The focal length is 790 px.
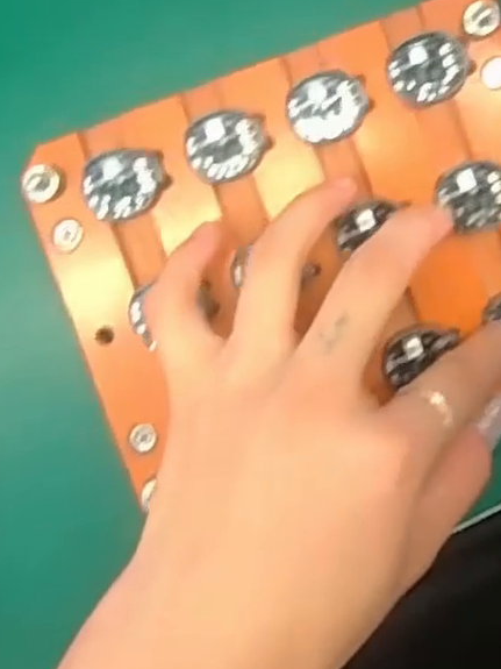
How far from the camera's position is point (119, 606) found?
0.250m

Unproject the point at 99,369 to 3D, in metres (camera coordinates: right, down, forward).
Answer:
(-0.055, 0.012, 0.307)

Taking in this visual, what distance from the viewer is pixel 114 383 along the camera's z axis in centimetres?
30.9

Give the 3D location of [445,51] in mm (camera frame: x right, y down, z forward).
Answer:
(71, -103, 273)

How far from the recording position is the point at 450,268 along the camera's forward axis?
0.290m

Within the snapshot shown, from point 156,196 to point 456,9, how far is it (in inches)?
5.14

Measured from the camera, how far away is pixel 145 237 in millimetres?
301

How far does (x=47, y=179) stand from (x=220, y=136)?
6.3cm

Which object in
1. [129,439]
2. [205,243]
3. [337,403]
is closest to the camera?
[337,403]

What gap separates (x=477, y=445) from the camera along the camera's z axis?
26.1 cm

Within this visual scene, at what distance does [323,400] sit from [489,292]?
9.8cm

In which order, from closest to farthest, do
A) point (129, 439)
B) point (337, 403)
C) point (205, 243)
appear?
point (337, 403), point (205, 243), point (129, 439)

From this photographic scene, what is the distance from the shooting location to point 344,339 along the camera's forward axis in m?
0.234

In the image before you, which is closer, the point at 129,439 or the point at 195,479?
the point at 195,479

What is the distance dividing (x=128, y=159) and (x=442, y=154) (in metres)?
0.116

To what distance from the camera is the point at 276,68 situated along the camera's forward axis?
284mm

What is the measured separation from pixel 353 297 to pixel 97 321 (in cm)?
11.2

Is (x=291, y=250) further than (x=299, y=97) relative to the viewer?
No

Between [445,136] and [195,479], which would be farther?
[445,136]

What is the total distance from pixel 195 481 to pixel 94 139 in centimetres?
13.5

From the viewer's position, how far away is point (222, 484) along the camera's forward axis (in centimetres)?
23.4

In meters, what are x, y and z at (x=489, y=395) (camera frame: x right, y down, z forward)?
(0.078, 0.020, 0.258)

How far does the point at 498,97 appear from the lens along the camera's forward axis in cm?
27.5
